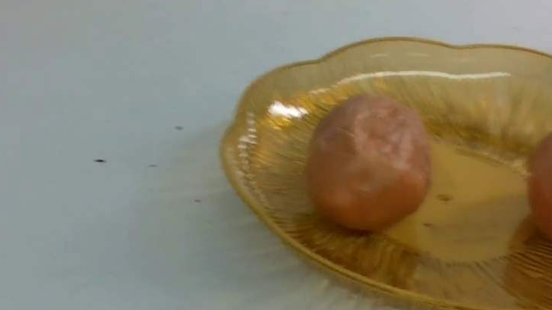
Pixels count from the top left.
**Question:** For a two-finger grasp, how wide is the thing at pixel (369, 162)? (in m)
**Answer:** 0.063

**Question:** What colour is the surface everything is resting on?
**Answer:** The surface is a pale bluish white.

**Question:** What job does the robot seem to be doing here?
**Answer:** It may be putting round items into a dish or taking them out, but the photo alone doesn't make that certain.

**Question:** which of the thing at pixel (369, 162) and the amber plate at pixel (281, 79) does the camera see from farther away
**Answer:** amber plate

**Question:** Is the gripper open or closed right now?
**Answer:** The gripper's fingers aren't visible in this photo, so I can't tell whether it is open or closed.

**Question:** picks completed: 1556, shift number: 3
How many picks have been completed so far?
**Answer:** So far, 1556 picks have been completed.

